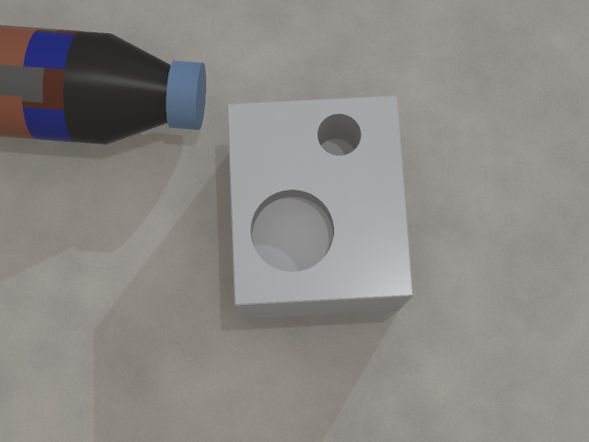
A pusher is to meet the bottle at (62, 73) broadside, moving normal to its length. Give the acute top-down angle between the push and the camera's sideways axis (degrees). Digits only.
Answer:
83
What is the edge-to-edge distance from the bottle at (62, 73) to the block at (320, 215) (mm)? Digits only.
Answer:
15
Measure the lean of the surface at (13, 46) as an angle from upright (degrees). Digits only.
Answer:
72
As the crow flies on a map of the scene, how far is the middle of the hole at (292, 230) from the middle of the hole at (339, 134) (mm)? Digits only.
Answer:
44
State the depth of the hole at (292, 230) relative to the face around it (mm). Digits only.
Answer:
12
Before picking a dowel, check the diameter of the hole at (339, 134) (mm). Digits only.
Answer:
18
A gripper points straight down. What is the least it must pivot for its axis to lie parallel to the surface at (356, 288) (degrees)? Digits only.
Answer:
90
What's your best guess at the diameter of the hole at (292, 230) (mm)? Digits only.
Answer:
33
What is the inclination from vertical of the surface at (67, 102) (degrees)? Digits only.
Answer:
54
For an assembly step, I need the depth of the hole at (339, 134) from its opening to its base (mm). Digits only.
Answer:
34
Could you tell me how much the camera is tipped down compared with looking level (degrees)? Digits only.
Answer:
78
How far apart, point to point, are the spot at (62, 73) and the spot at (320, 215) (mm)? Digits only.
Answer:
125
